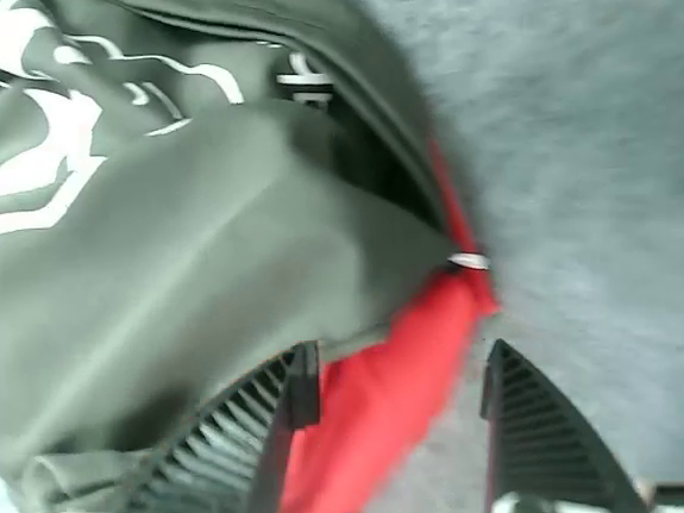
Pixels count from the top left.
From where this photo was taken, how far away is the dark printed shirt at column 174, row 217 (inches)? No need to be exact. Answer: 6 in
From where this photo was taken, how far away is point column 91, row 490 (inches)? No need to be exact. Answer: 6 in
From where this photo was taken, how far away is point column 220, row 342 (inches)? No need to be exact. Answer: 6 in
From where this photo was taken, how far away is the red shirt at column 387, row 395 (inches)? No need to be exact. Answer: 7 in
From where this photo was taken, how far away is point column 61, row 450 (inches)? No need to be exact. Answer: 6 in
